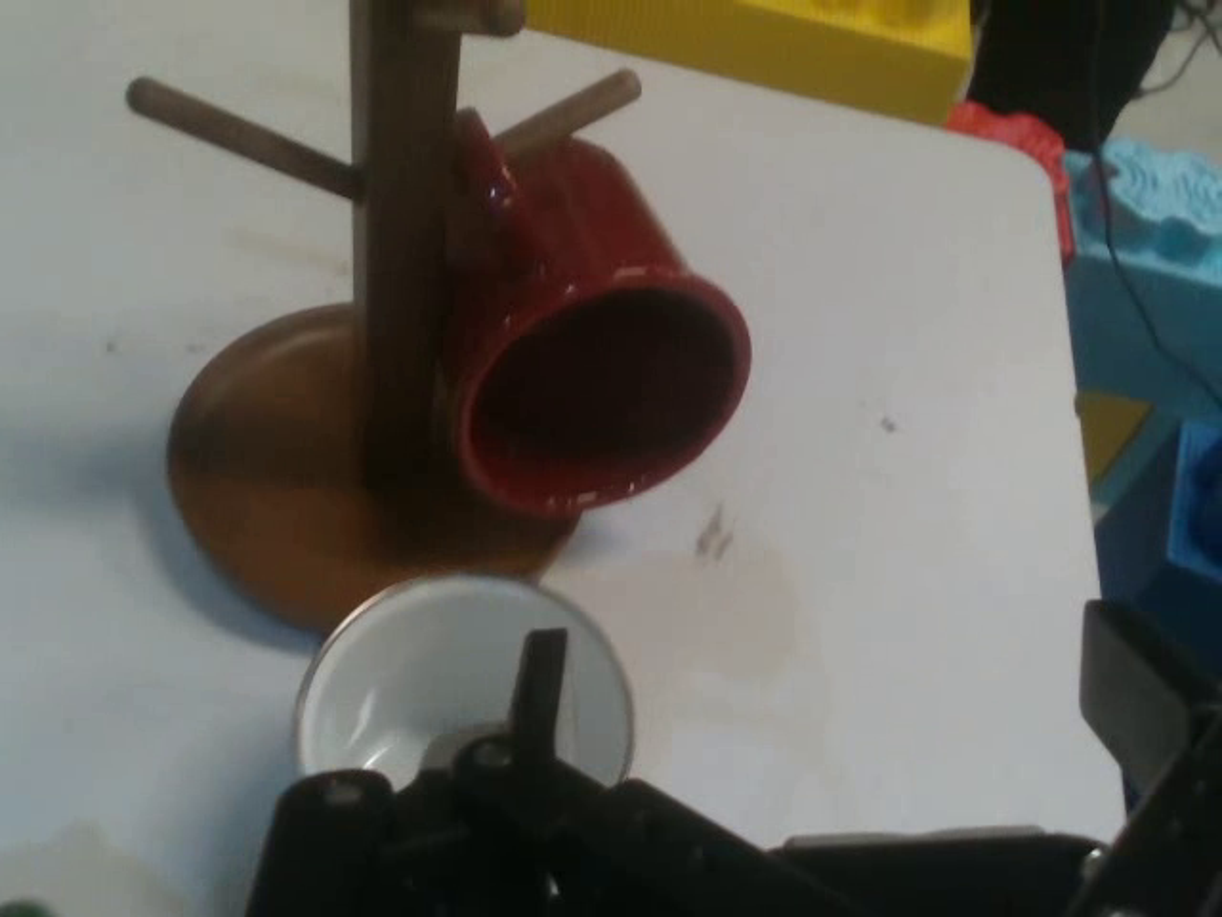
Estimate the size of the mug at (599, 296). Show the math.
True span ≈ 11.6 cm
Edge pixels: (586, 509), (608, 154)
Span in the image = √((608 − 586)² + (509 − 154)²) = 356 px
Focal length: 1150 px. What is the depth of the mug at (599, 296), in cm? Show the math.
Depth = focal length × true span ÷ span in the image = 1150 × 11.6 ÷ 356 = 37.5 cm
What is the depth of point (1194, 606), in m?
0.825
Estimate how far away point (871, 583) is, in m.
0.438
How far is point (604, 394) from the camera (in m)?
0.406
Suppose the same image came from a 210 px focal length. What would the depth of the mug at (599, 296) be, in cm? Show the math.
Depth = focal length × true span ÷ span in the image = 210 × 11.6 ÷ 356 = 6.8 cm
